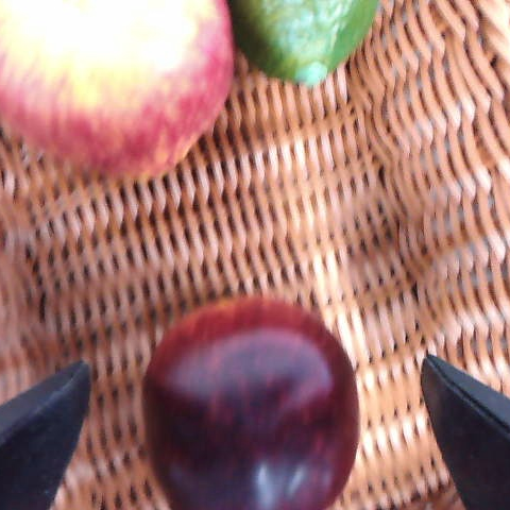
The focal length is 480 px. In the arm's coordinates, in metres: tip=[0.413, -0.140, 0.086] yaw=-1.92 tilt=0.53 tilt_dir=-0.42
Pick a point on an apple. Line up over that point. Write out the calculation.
Apple: pixel (108, 84)
Going straight down, the gripper lands at: (261, 371)
Gap right in the picture ≈ -0.036 m
Gap up in the picture ≈ 0.067 m
Picture right, in the arm's axes = (cos(yaw), sin(yaw)) = (cos(-1.92), sin(-1.92)) = (-0.342, -0.940)
Picture up, in the arm's axes = (-sin(yaw), cos(yaw)) = (0.940, -0.342)
Move = gap right × picture right + gap up × picture up = -0.036 × (-0.342, -0.940) + 0.067 × (0.940, -0.342) = (0.075, 0.011) m
New position = tip + move = (0.413, -0.140) + (0.075, 0.011) = (0.488, -0.129) m
Distance to move = √(0.075² + 0.011²) = 0.076 m
Lined up to begin with (within 0.02 m)? 0.076 ≥ 0.02, so no
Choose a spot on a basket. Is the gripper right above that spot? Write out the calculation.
Basket: pixel (404, 197)
Going straight down, the gripper lands at: (261, 371)
Gap right in the picture ≈ 0.053 m
Gap up in the picture ≈ 0.058 m
Picture right, in the arm's axes = (cos(yaw), sin(yaw)) = (cos(-1.92), sin(-1.92)) = (-0.342, -0.940)
Picture up, in the arm's axes = (-sin(yaw), cos(yaw)) = (0.940, -0.342)
Move = gap right × picture right + gap up × picture up = 0.053 × (-0.342, -0.940) + 0.058 × (0.940, -0.342) = (0.036, -0.070) m
New position = tip + move = (0.413, -0.140) + (0.036, -0.070) = (0.449, -0.210) m
Distance to move = √(0.036² + (-0.070)²) = 0.079 m
Lined up (within 0.02 m)? 0.079 ≥ 0.02, so no
